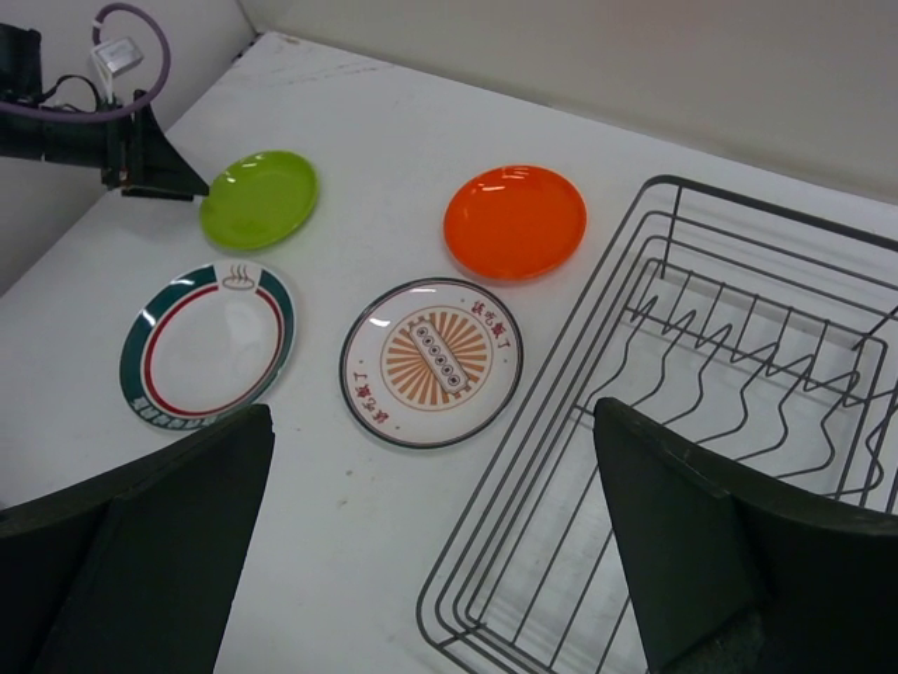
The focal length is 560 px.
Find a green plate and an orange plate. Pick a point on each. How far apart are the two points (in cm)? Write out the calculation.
Green plate: at (263, 197), depth ≈ 68.4 cm
Orange plate: at (515, 221), depth ≈ 60.2 cm
Difference in the image plane ≈ 30.6 cm
Depth difference = 68.4 − 60.2 = 8.2 cm
Distance = √(difference in the image plane² + depth difference²) = √(30.6² + 8.2²) = 31.7 cm
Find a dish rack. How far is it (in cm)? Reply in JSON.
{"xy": [734, 315], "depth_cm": 51.7}
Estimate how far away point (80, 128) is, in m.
0.565
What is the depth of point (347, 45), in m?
0.792
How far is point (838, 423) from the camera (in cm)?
45.9
